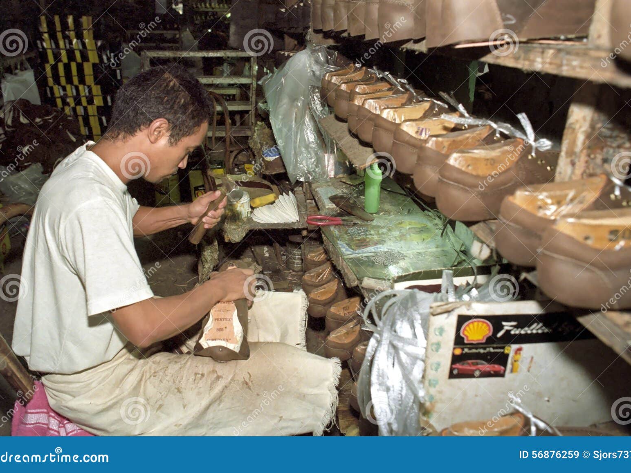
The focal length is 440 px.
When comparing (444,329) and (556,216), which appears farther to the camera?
(444,329)

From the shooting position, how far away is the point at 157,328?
5.73 feet

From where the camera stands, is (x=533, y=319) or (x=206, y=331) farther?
(x=206, y=331)

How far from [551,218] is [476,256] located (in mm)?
613

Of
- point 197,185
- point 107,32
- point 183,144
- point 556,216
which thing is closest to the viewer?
point 556,216

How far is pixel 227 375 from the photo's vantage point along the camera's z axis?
217 centimetres

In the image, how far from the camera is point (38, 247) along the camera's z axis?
6.06 feet

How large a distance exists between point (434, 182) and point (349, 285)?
1.29m

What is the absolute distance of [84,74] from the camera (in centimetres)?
775

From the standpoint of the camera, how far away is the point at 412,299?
5.45 feet

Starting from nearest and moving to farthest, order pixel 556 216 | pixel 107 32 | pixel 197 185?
pixel 556 216, pixel 197 185, pixel 107 32

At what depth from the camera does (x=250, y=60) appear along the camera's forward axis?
6510 mm

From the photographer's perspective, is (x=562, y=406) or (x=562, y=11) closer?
(x=562, y=11)

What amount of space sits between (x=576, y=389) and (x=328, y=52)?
131 inches

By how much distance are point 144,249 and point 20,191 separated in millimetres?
1862

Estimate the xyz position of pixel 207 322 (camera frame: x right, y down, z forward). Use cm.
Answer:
(-55, 44, 226)

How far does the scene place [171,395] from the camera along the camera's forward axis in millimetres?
2083

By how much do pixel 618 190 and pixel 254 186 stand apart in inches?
153

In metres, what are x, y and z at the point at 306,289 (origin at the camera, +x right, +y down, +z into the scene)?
(-0.07, 0.43, 3.57)

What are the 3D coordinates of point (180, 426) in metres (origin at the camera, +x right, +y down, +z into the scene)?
(-0.62, 0.86, 2.01)

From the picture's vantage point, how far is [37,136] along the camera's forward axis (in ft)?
20.8

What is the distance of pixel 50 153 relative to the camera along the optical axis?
6.21m

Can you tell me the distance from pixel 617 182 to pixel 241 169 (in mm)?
5296
